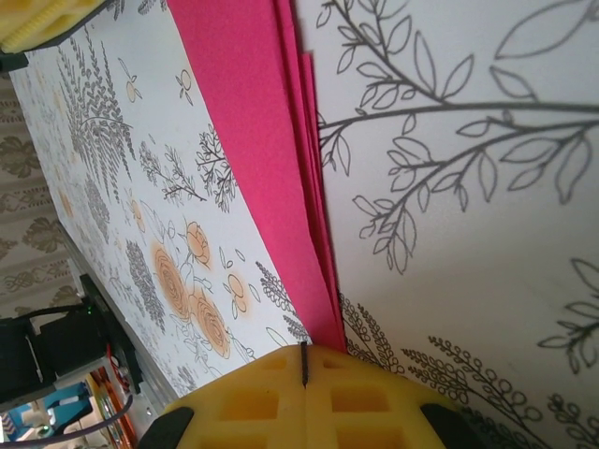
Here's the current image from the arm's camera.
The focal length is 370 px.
Input: Any idea how far the surface at (221, 65) is from the surface at (57, 277)? Round it.
Output: About 30 inches
Input: Guess how far the surface at (57, 277) is from the lens. Round it.
Output: About 27 inches
Input: Camera-to-surface at (221, 65) range? Round it.
Output: About 3 inches
Input: Estimate the extra distance from the camera to the surface at (84, 272) compared with the surface at (306, 336). Round it.
Output: About 17 inches
Input: Identify whichever of the surface at (328, 108) and the surface at (520, 103) lies farther from the camera.
Output: The surface at (328, 108)
Input: distance from the layered paper at (253, 112) to the surface at (306, 336)? Round it.
Output: About 2 inches
Input: How far would I have to move to get from the surface at (84, 272) to the surface at (328, 108) in a straight line? Round it.
Output: About 22 inches
Input: What distance separates the layered paper at (253, 112) from the camera? Round it.
Output: About 3 inches
